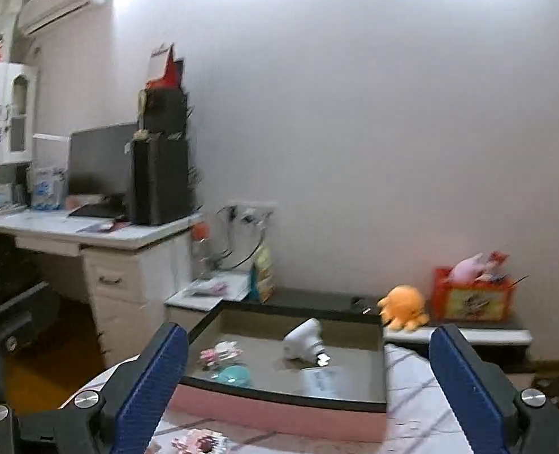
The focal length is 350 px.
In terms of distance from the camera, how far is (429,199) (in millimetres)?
1389

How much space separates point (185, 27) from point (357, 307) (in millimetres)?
1584

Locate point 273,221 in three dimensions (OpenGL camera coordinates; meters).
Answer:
(-0.026, 0.026, -1.587)

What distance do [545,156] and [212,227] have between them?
1.602m

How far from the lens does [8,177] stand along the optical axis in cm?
195.8

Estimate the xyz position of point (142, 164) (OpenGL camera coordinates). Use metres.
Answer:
(-0.561, 0.256, -1.337)

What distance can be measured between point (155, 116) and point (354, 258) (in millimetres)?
1060

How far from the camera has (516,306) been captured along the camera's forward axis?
4.418 feet

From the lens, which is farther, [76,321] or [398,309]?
[76,321]

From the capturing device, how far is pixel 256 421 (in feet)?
1.163

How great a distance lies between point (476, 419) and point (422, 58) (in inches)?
61.05

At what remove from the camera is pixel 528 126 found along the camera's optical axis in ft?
3.964

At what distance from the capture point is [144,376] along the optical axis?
0.275 ft

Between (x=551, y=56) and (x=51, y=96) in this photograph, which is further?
(x=51, y=96)

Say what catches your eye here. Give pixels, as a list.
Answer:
- clear floss box (326, 381)

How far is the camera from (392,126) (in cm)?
137.9

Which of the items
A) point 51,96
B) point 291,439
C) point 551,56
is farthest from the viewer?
point 51,96

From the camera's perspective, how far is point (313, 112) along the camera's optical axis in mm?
1457
